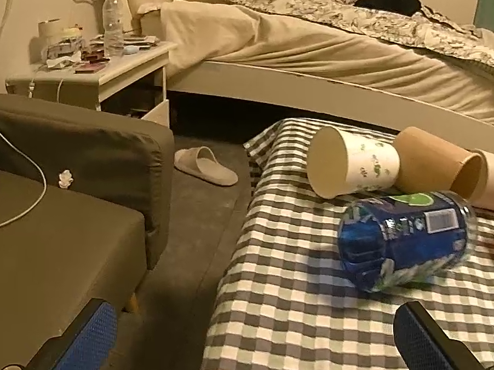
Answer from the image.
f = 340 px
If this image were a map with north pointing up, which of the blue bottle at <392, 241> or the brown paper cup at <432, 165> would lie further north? The brown paper cup
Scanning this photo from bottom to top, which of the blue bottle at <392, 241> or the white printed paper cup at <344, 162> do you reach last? The white printed paper cup
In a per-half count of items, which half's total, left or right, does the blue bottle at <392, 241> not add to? Left
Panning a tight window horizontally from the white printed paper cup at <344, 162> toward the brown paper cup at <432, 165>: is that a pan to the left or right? Right
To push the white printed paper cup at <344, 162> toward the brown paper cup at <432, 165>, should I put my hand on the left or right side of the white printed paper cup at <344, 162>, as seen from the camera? Left
